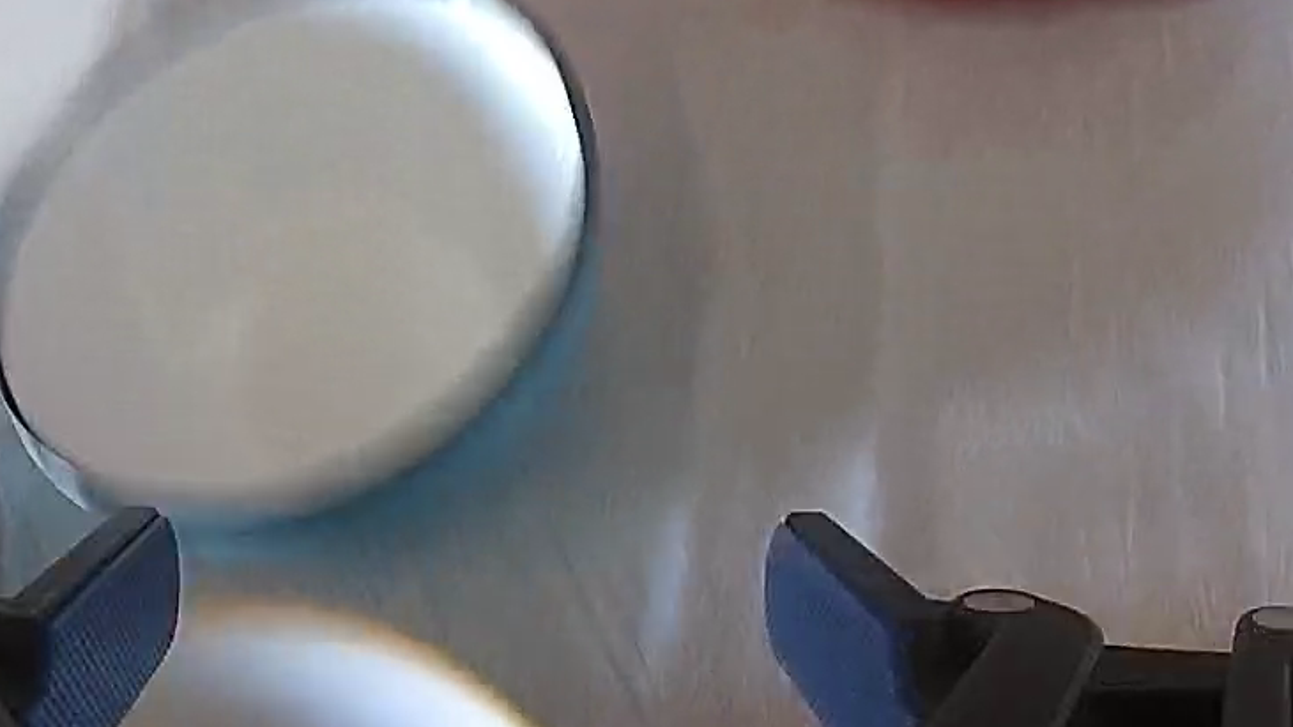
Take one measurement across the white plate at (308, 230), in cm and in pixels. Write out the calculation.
Physical size ≈ 13.4 cm
Opposite edges: (6, 390), (577, 104)
Apparent size = √((577 − 6)² + (390 − 104)²) = 639 px
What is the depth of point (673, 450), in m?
0.290
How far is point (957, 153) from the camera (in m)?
0.310
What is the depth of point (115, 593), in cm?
11.7
